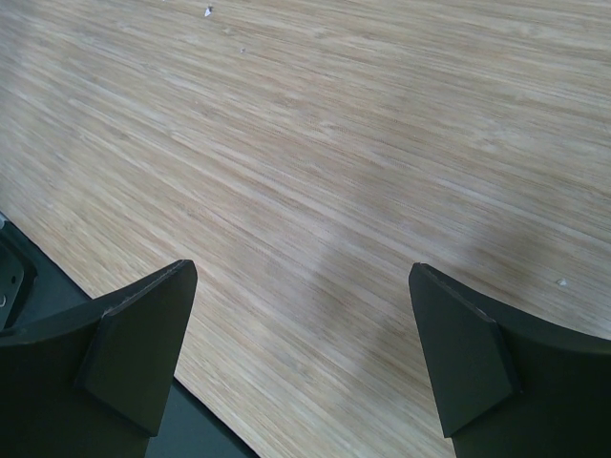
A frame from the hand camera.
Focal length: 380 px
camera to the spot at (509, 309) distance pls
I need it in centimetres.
10 cm
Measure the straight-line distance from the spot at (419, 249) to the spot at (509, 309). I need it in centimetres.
7 cm
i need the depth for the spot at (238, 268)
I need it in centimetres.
21 cm
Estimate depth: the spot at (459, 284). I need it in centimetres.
12 cm
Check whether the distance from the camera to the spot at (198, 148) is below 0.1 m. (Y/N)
N
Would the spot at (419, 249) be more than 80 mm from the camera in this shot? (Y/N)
Y
